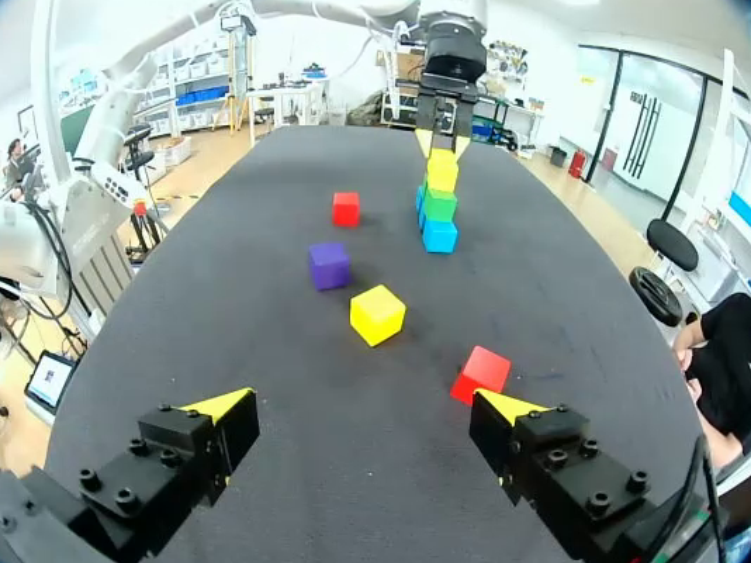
Question: If a person looks straight into the lens, is the purple cube near column 329, row 261 on their right side relative to the red cube near column 485, row 370?
Answer: yes

Question: If the blue cube near column 439, row 235 were put where the yellow cube near column 376, row 310 is and the yellow cube near column 376, row 310 where the blue cube near column 439, row 235 is, would the yellow cube near column 376, row 310 be moving away from the camera?
Answer: yes

Question: Suppose a leash fixed at the camera lets a toy go as far as the blue cube near column 439, row 235 at most. Could the toy get to the red cube near column 485, row 370?
Answer: yes

Question: If you're looking at the red cube near column 485, row 370 in the image and want to look at the purple cube near column 329, row 261 next, which way do you shift your gaze, right or left?
Answer: left

